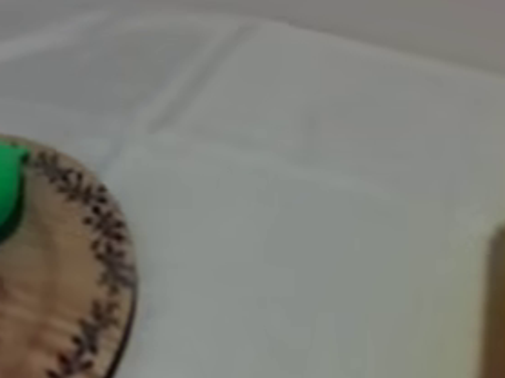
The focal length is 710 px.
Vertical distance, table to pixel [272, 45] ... 0 millimeters
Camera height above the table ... 312 millimeters
